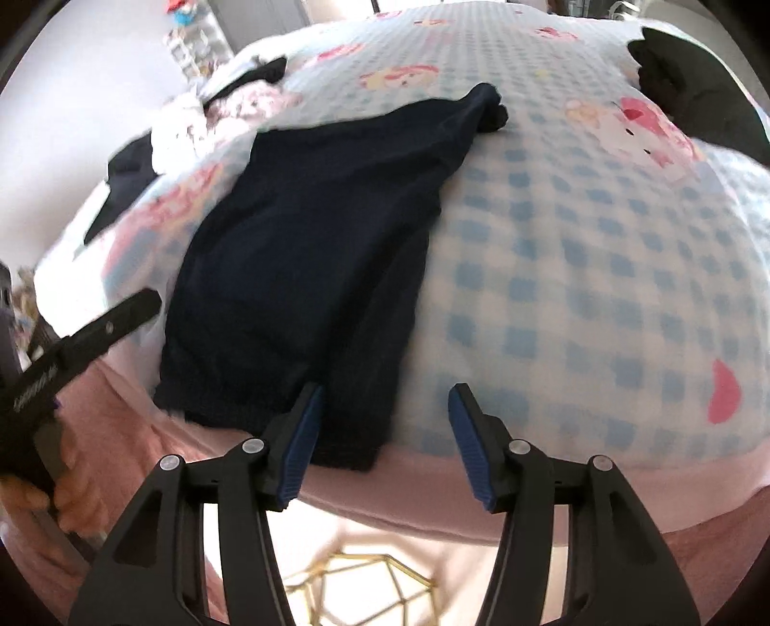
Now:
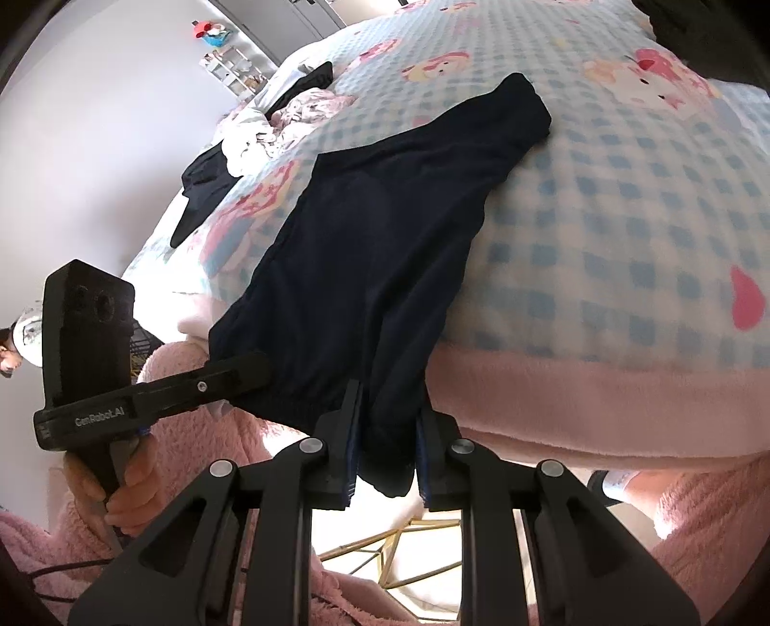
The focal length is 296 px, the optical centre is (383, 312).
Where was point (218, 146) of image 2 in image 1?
[148, 133]
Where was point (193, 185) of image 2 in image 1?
[117, 173]
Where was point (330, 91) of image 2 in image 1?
[278, 88]
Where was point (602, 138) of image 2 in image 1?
[588, 191]
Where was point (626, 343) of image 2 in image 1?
[599, 447]
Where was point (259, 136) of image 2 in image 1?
[190, 129]
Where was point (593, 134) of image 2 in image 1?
[577, 184]
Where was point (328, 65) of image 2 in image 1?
[283, 61]
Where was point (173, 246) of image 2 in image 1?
[86, 241]
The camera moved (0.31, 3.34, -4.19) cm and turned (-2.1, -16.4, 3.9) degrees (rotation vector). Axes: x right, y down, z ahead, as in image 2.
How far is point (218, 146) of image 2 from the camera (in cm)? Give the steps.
Same point in image 1: (148, 133)
Lens distortion: too large to triangulate
Estimated depth ≈ 56.2 cm
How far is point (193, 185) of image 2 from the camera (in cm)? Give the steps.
Same point in image 1: (117, 173)
Lens distortion: too large to triangulate
Estimated depth ≈ 54.7 cm
